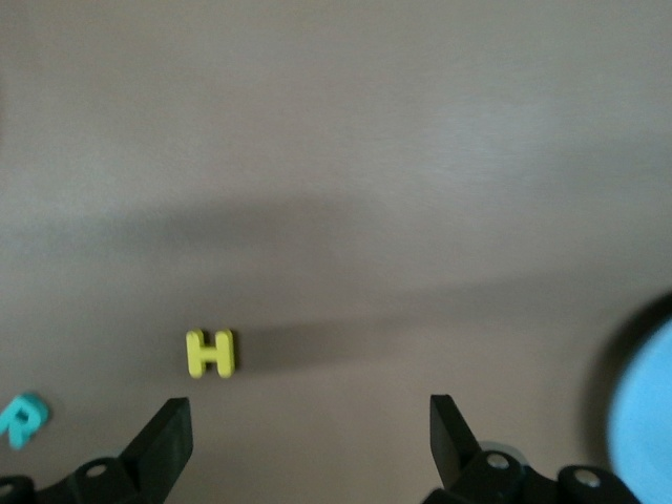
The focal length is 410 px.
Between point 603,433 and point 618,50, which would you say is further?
point 603,433

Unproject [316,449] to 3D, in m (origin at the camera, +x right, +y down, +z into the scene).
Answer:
(-0.016, 0.146, 0.300)

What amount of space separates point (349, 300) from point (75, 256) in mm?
192

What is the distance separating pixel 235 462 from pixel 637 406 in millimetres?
294

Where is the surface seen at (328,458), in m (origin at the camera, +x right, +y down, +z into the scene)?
(-0.007, 0.153, 0.301)

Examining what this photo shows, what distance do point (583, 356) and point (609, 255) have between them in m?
0.074

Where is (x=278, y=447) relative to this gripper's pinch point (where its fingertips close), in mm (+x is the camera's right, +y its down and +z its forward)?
(-33, 84, 136)

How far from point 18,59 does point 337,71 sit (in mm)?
205

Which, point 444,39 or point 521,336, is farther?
point 521,336

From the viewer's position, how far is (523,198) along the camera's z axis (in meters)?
0.272

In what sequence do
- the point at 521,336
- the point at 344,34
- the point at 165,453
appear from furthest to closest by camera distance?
1. the point at 521,336
2. the point at 344,34
3. the point at 165,453

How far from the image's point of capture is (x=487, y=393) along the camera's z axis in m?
0.292

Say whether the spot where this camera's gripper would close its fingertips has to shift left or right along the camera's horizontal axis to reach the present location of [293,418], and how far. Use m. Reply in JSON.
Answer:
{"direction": "left", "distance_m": 0.022}

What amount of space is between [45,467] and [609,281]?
0.433 m

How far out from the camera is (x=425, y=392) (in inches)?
11.52

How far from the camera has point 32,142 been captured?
0.267 metres

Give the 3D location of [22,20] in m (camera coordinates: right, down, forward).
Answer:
(-0.200, -0.148, 0.256)

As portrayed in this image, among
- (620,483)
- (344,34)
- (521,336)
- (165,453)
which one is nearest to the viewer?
(620,483)

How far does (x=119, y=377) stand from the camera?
292mm

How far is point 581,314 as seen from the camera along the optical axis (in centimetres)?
28.3

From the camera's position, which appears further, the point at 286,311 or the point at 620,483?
the point at 286,311

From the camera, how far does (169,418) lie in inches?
5.15

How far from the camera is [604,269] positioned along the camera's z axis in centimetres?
27.9

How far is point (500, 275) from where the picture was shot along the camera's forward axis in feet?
0.917

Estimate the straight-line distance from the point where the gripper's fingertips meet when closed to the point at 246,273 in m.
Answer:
0.136

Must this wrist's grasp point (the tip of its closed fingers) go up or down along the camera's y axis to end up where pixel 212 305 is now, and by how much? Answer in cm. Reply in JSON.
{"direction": "up", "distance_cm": 2.4}

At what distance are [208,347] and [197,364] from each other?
0.014 meters
